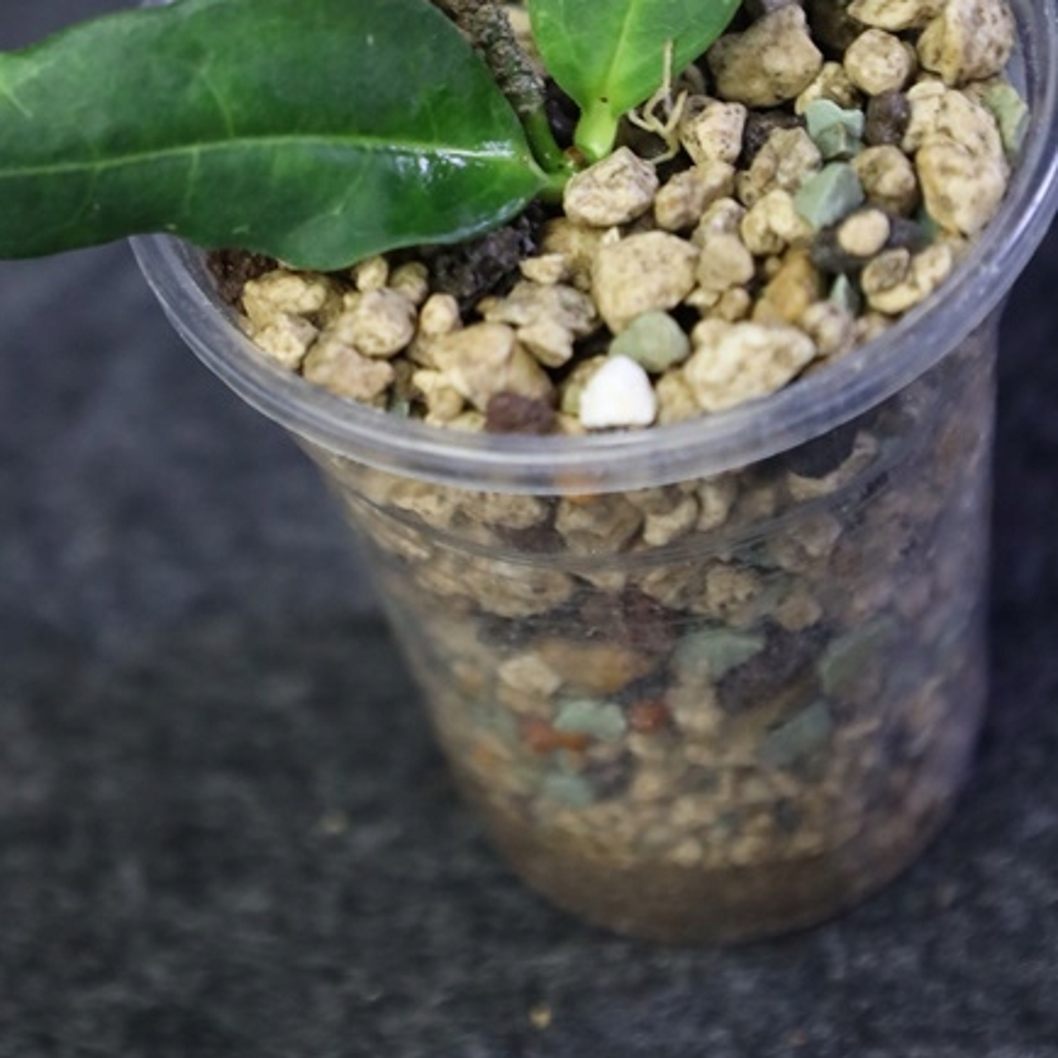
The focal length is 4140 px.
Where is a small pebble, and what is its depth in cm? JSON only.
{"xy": [747, 364], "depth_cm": 34.1}
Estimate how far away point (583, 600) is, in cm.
36.1
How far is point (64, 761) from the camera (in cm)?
43.6
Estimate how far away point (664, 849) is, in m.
0.389
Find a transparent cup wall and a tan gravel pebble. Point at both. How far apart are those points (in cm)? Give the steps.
Transparent cup wall: at (708, 661), depth ≈ 36.5 cm
Tan gravel pebble: at (956, 157), depth ≈ 34.9 cm
Offset across the image ≈ 4.9 cm
Depth offset = 36.5 - 34.9 = 1.6 cm
Total distance = √(offset across the image² + depth offset²) = √(4.9² + 1.6²) = 5.2 cm
